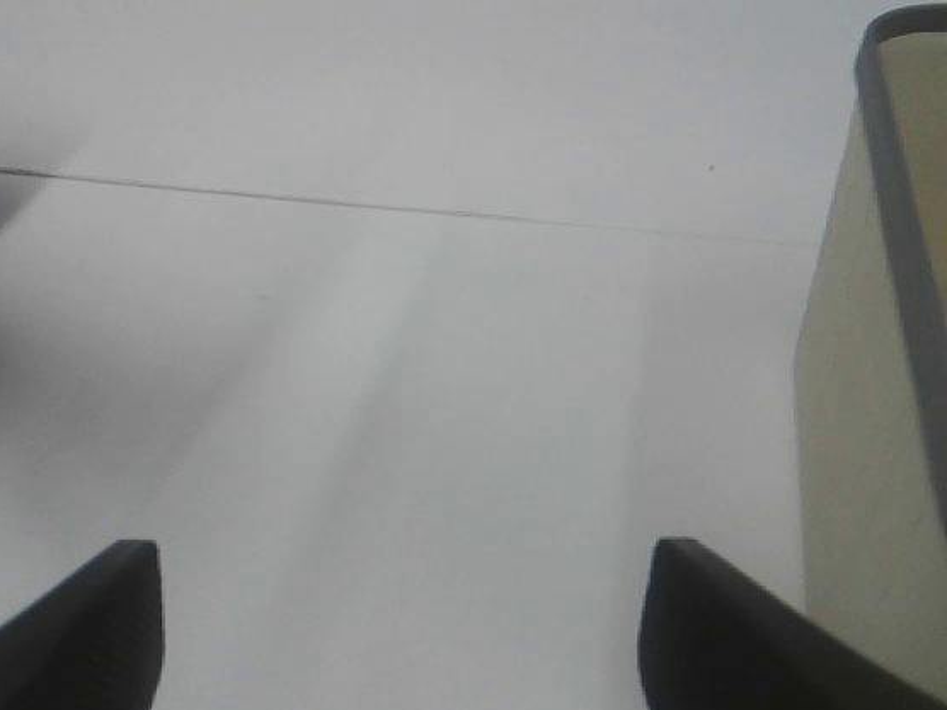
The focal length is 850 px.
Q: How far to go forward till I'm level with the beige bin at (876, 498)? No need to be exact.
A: 0.18 m
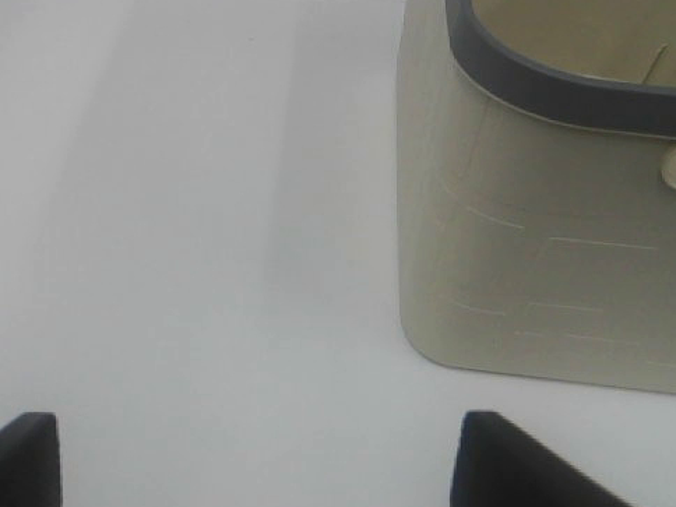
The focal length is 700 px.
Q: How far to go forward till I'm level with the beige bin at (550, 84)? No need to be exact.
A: 0.16 m
